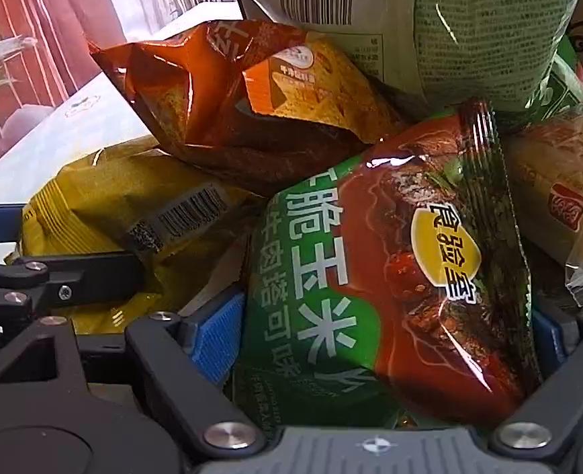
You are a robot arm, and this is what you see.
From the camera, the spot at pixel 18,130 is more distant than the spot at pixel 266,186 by 357 millimetres.
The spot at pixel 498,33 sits 157 millimetres from the camera.
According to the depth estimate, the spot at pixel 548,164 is 178 millimetres from the camera.
